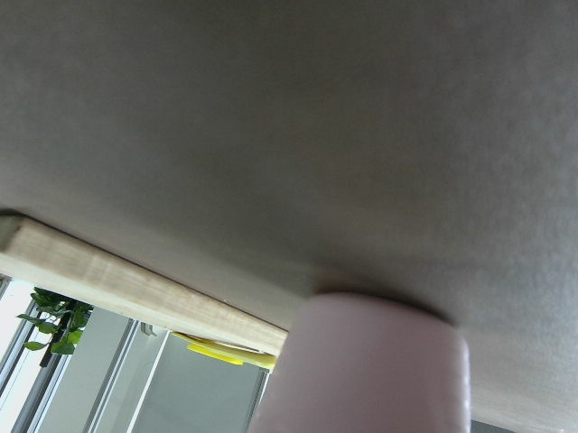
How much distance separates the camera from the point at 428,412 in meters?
0.109

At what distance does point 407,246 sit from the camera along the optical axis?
84 millimetres

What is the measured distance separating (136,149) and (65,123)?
0.53 inches

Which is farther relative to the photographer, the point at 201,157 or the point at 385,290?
the point at 385,290

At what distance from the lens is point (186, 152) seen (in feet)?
0.239

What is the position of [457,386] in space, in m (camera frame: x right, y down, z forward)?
(0.048, 0.049, 0.120)

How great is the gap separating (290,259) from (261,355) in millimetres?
208

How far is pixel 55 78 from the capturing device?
0.063m

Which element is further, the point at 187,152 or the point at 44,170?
the point at 44,170

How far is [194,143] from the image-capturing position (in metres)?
0.069

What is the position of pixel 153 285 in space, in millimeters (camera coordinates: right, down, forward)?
(-69, 35, 210)

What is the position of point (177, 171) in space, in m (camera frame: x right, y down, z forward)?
(-0.022, -0.009, 0.082)

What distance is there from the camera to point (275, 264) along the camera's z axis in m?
0.127

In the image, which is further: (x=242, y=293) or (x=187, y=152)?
(x=242, y=293)

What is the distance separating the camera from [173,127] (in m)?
0.066

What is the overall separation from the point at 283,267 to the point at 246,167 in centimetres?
6.1

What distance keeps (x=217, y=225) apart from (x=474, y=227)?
0.205 ft

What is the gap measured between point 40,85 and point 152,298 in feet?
0.526

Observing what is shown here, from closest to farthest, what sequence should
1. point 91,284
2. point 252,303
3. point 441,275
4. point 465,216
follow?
point 465,216 → point 441,275 → point 91,284 → point 252,303

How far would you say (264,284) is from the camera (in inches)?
6.37

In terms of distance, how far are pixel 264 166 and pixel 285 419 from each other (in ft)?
0.248

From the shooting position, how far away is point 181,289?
22.3 centimetres

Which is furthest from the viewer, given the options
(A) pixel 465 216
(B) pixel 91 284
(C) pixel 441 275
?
(B) pixel 91 284
